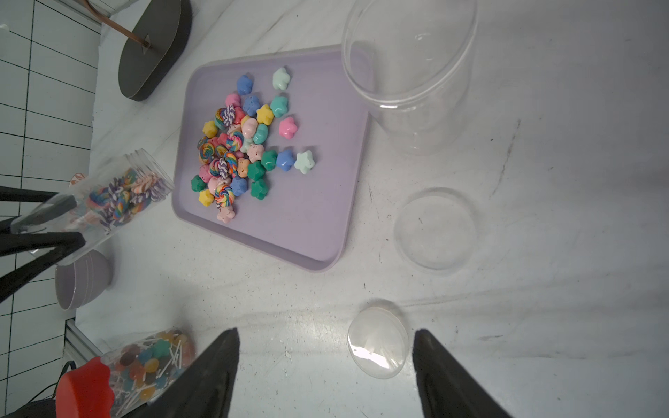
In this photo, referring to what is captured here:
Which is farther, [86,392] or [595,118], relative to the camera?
[86,392]

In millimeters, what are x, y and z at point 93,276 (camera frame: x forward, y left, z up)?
(450, 446, -121)

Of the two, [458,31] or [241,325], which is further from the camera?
[241,325]

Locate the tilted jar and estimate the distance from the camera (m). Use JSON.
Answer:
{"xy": [108, 203], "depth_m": 0.228}

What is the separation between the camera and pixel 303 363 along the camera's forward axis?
26.7cm

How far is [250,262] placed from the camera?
31.0 cm

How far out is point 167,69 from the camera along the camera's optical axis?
0.414 metres

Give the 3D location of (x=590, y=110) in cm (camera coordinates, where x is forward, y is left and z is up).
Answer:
(16.4, -18.7, 6.5)

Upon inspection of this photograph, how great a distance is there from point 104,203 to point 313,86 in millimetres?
242

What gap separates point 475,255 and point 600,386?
10.3cm

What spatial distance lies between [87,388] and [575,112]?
1.689 ft

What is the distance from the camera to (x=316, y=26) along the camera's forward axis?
27.5 cm

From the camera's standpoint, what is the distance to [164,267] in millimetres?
403

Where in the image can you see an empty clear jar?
(409, 72)

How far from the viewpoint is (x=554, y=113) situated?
0.569 ft

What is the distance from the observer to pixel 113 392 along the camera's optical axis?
0.271 metres

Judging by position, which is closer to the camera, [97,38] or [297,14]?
[297,14]

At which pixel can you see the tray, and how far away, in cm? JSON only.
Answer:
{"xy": [307, 217], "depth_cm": 26.9}

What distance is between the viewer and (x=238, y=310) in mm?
317

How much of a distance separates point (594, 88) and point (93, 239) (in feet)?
1.421
